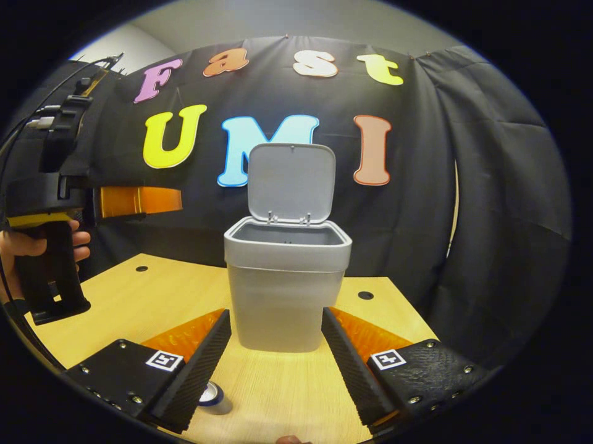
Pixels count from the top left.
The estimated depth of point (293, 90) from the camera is 587 mm.
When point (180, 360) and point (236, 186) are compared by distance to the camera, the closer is point (180, 360).
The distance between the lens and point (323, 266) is 262 mm.
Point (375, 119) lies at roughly 607 mm from the camera.
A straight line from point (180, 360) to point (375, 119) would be 831 mm long.
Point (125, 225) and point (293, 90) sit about 996 mm from each other.
